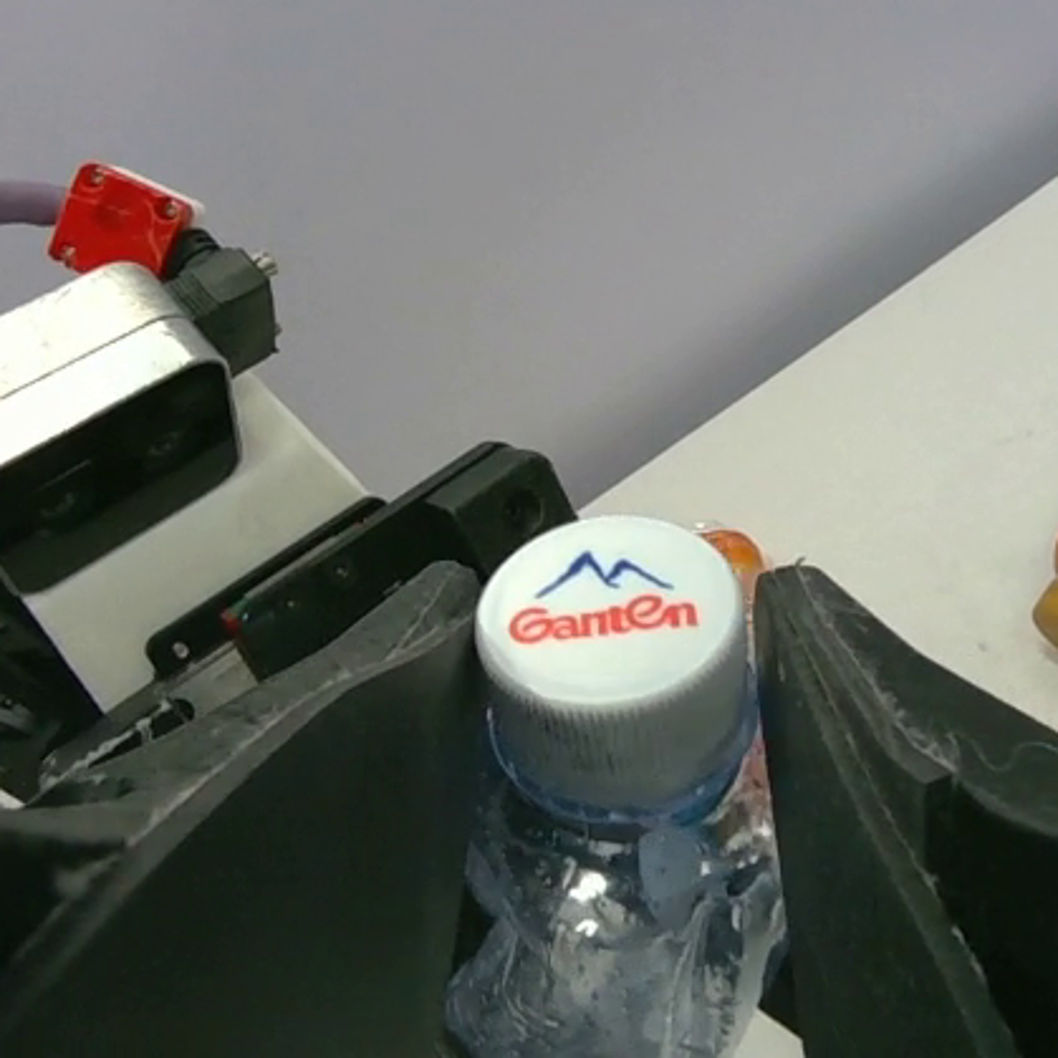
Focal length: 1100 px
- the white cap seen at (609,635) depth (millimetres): 119
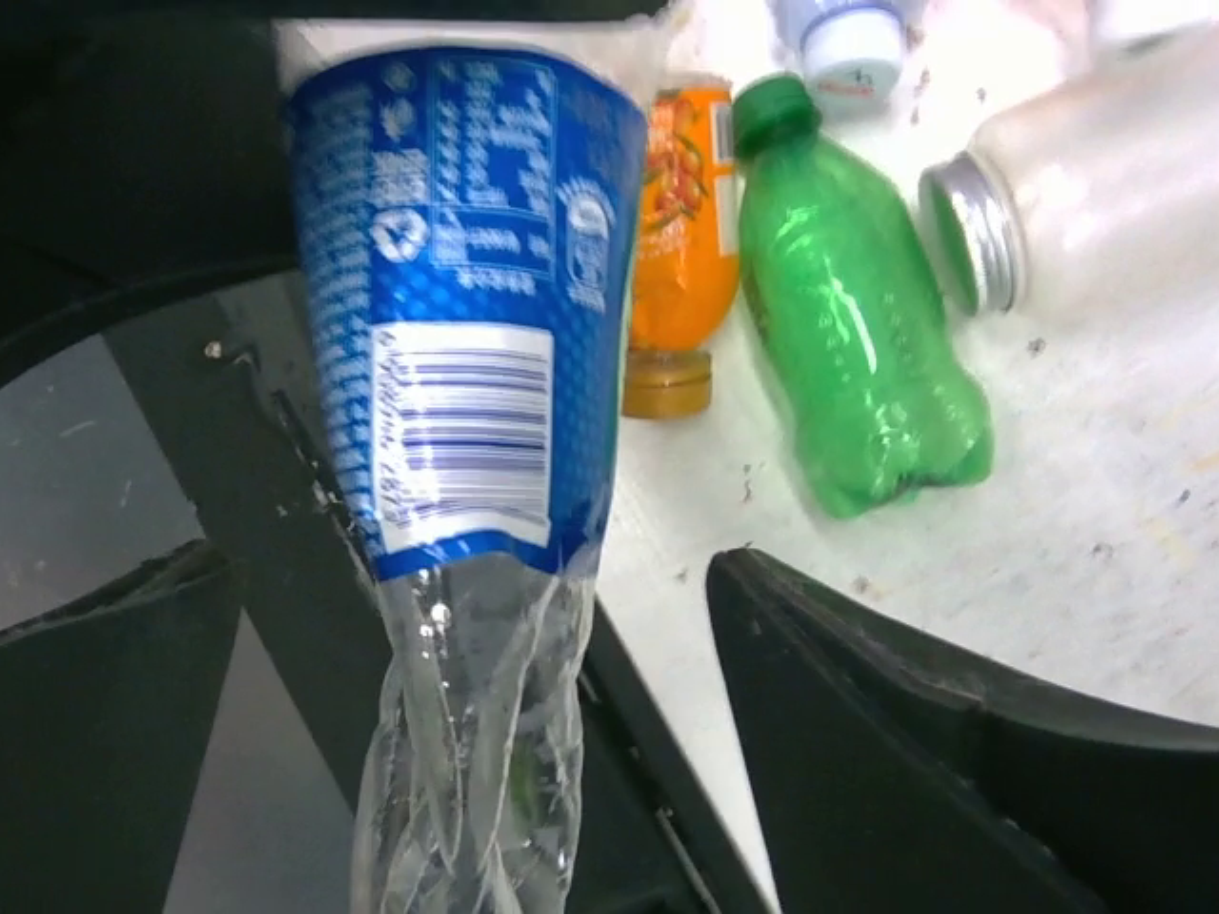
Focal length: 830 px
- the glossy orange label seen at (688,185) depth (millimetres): 272
